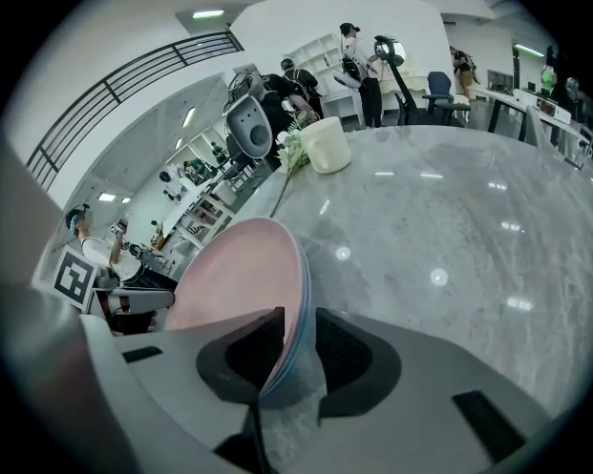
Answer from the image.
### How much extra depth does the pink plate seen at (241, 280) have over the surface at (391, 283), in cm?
5.9

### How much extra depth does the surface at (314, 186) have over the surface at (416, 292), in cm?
17.3

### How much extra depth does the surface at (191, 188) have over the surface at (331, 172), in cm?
85.6

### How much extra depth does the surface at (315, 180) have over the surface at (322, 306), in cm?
14.7

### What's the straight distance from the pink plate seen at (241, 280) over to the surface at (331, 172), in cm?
26.1

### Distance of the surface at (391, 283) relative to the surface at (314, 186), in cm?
22.3

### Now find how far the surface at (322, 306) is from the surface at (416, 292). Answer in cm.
9.6

